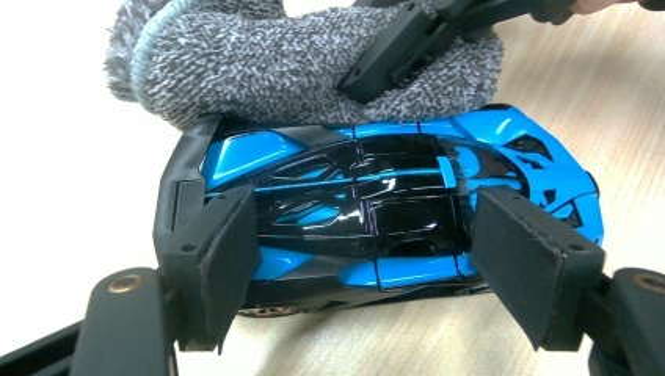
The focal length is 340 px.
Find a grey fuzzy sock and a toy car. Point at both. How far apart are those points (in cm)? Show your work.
Grey fuzzy sock: pixel (220, 57), depth ~ 11.5 cm
Toy car: pixel (366, 188), depth ~ 11.2 cm
Difference in the image plane ~ 6.6 cm
Depth difference = 11.5 - 11.2 = 0.3 cm
Distance = sqrt(difference in the image plane**2 + depth difference**2) = sqrt(6.6**2 + 0.3**2) = 6.6 cm
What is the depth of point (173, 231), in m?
0.087
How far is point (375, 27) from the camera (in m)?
0.122
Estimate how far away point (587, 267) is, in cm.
6.1
